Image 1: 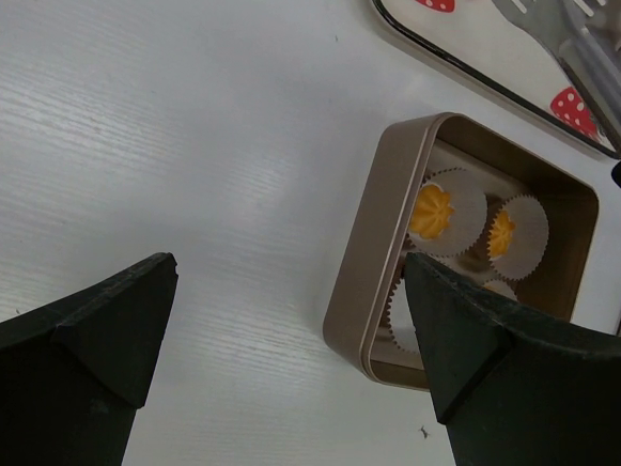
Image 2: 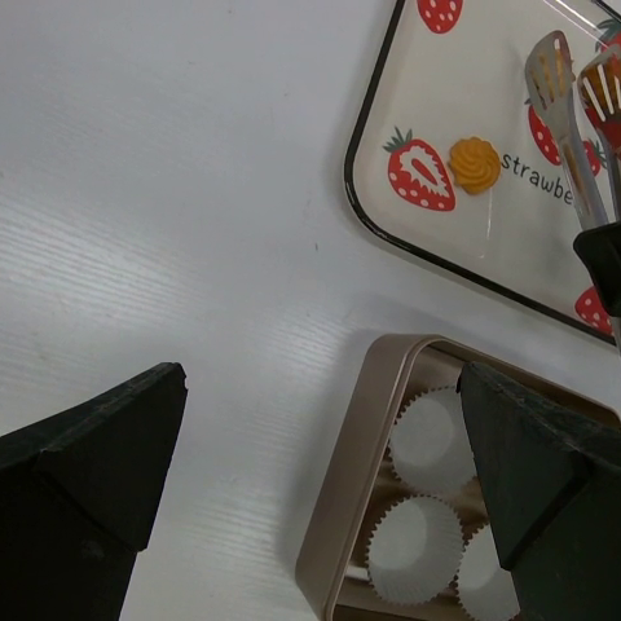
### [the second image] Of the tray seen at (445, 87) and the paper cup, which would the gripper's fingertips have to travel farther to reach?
The tray.

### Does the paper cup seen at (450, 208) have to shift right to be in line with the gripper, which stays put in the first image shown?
No.

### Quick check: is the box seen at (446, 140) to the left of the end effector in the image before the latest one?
No.

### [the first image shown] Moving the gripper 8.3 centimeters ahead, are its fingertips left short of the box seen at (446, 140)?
Yes.

